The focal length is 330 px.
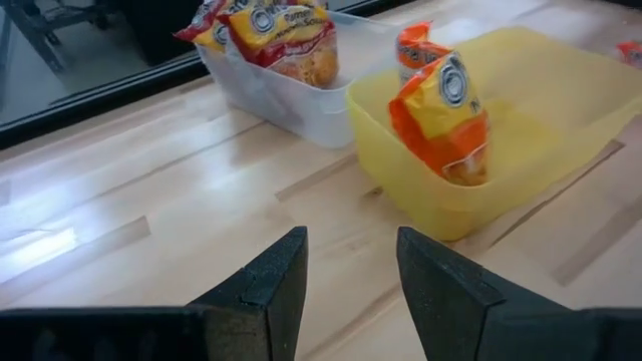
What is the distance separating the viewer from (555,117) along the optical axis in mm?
285

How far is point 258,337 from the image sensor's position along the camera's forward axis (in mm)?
53

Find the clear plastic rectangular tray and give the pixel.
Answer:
[292,100]

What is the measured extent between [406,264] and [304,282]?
30 millimetres

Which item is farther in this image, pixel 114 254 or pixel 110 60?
pixel 110 60

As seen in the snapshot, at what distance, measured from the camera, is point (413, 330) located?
18.6 centimetres

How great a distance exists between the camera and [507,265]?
20.8 cm

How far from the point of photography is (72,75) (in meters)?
2.355

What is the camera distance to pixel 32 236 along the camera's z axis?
0.848 feet

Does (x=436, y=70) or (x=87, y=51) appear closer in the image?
(x=436, y=70)

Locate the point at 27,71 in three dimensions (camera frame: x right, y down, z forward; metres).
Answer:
(-2.259, -0.853, 2.454)

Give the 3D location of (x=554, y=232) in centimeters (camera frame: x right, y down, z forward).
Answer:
(15.8, 3.3, 22.0)

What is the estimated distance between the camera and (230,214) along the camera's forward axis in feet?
0.837

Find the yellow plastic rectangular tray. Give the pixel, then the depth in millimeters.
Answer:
(562, 111), 278 millimeters

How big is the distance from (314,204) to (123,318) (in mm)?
221

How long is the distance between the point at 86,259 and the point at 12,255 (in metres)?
0.063

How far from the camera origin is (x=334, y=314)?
19.6 centimetres

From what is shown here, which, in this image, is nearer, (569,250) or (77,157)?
(569,250)

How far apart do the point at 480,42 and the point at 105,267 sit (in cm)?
35.8
